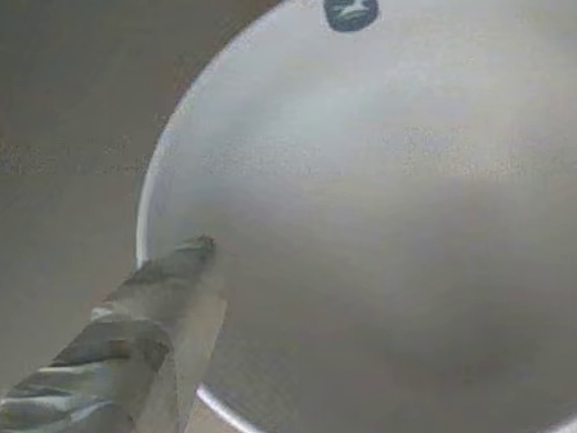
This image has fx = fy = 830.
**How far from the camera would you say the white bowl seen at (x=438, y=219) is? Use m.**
0.223 m

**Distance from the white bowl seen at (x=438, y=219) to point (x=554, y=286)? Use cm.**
4.0 cm

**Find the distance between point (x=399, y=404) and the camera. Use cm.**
18.6 cm

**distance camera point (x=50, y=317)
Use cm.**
26.1 cm

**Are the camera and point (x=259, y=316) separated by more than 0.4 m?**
no

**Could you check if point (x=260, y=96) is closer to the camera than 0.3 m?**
yes

